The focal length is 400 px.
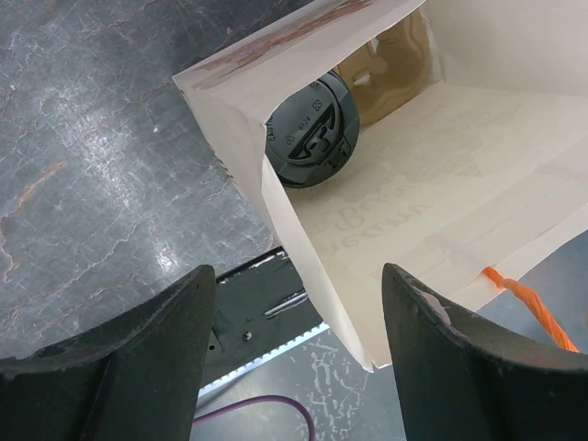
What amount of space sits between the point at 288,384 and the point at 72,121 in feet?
1.252

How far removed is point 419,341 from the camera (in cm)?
10.0

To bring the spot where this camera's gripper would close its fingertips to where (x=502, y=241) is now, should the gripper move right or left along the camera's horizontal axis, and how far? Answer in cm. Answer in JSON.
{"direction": "right", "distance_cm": 9.7}

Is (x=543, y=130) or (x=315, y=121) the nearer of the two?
(x=543, y=130)

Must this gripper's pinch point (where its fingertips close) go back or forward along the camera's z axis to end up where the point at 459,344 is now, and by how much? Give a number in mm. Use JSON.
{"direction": "back", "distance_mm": 74}

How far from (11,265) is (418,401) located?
0.378 metres

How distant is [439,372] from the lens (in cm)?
8.6

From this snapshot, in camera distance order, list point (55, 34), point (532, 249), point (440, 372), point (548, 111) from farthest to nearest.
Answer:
1. point (55, 34)
2. point (548, 111)
3. point (532, 249)
4. point (440, 372)

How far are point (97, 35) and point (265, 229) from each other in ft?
0.740

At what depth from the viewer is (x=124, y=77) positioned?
0.331 m

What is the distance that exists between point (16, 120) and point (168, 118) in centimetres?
11.5

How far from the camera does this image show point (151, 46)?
0.329 m

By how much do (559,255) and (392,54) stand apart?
441 mm

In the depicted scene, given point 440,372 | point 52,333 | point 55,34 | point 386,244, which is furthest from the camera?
point 52,333

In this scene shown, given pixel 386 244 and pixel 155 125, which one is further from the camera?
pixel 155 125

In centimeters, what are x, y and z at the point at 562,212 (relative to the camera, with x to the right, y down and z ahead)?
(12.5, -0.4, 18.1)

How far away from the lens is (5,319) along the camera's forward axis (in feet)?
1.208

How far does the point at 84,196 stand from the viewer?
1.157 ft

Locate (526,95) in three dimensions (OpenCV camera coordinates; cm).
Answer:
(16.3, -8.8, 27.3)

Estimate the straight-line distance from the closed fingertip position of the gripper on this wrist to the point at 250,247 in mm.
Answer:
278

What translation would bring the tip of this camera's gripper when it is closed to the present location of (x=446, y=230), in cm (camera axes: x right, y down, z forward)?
(7.9, -1.4, 6.0)

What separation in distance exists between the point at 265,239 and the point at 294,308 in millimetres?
95

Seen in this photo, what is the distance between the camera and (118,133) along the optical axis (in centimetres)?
34.4

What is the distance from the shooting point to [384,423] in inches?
23.40

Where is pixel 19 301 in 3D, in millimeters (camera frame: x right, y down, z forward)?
(-252, 75, 366)

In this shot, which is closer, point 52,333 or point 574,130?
point 574,130

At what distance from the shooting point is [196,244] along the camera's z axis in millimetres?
402
